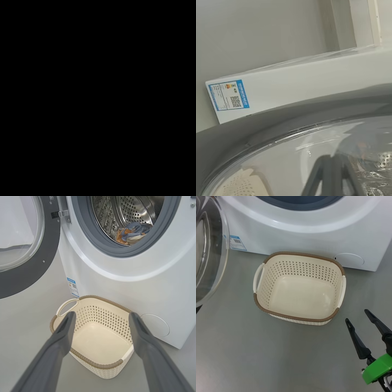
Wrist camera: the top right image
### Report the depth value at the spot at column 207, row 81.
66.8 cm

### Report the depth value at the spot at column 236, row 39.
75.2 cm

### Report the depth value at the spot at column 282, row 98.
56.6 cm

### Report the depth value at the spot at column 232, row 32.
74.5 cm

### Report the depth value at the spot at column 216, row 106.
67.7 cm

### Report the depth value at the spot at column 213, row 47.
69.5 cm

